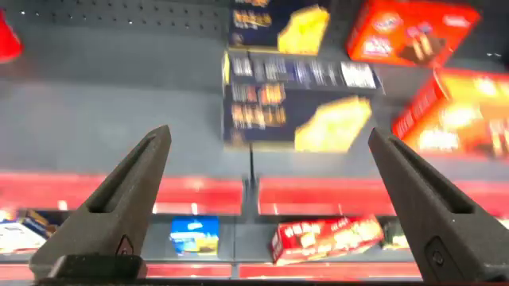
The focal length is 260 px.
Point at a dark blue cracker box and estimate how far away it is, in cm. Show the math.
Position in the image: (195, 229)
Endpoints: (169, 235), (218, 235)
Size in pixels = 218 - 169 = 49 px
Physical size ≈ 9.9 cm
Depth = focal length × physical size / size in pixels = 260 × 9.9 / 49 = 52.5 cm
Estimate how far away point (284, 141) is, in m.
0.31
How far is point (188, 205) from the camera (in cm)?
29.8
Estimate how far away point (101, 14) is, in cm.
43.4
